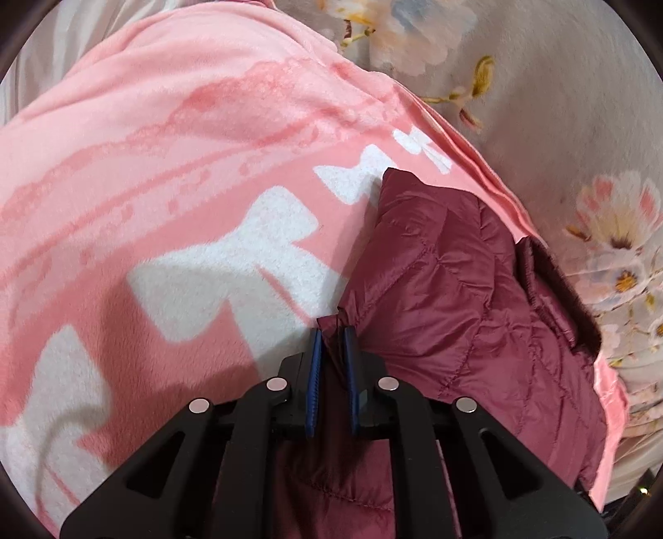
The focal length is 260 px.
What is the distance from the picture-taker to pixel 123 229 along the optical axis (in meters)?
0.098

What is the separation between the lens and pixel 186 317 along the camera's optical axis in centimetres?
9.4

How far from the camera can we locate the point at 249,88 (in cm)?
16.6

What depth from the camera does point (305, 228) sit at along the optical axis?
0.501 ft

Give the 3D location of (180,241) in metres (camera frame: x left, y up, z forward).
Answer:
(0.075, 0.014, 0.110)

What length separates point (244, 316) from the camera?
10.8 cm

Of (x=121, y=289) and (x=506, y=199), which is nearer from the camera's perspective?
(x=121, y=289)

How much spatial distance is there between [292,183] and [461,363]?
15.4cm

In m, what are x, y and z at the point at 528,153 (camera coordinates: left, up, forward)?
(-0.286, 0.168, 0.257)

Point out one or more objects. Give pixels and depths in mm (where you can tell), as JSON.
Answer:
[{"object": "jacket", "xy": [448, 290], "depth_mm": 132}, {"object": "pink blanket", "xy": [166, 187], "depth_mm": 125}, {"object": "grey floral sheet", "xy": [560, 104]}]

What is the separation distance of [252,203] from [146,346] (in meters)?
0.100

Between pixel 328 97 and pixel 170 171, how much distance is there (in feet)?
0.551

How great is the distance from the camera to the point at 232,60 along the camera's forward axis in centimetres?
15.8

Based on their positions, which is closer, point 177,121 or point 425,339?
point 425,339

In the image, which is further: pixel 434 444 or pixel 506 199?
pixel 506 199

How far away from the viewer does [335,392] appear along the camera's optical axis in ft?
0.314

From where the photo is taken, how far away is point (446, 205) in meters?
0.201
